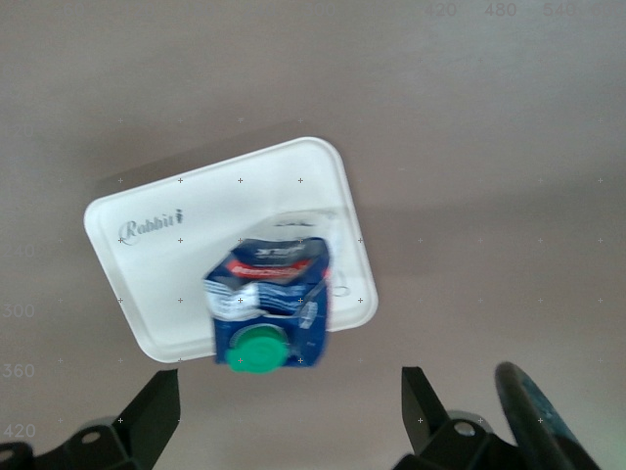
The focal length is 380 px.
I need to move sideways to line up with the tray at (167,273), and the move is 16 cm to the left.
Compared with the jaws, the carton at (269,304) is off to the left.
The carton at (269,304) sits 25 cm from the camera.
